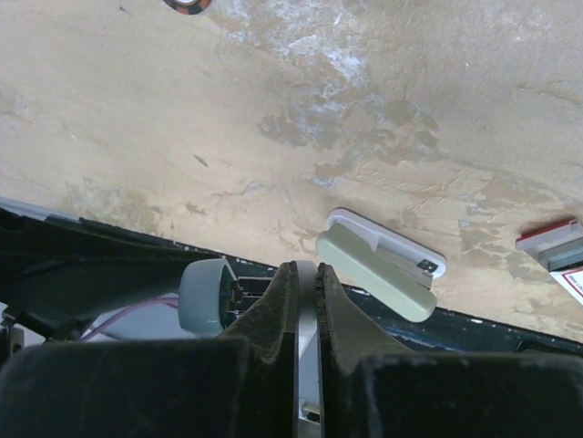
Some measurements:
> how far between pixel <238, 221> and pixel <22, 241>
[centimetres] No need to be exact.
27 cm.
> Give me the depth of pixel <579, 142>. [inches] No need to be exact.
8 in.
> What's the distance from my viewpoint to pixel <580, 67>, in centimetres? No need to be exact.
18 cm.
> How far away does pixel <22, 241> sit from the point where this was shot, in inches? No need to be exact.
5 in.
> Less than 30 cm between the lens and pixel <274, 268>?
No.
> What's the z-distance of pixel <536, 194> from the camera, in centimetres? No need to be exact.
24 cm.
